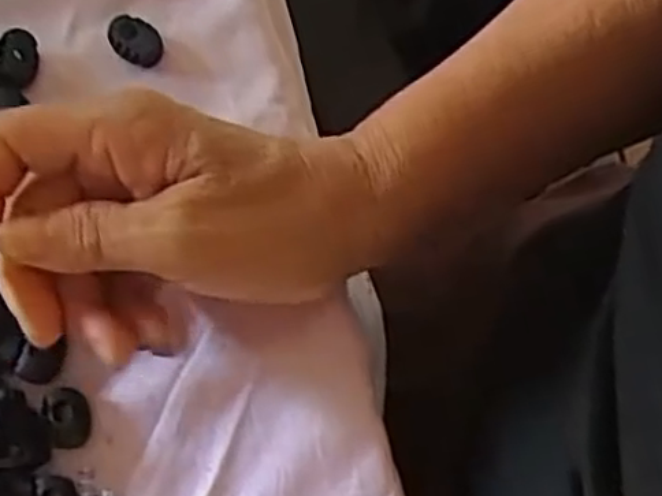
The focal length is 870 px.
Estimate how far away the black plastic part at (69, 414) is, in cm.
31.8
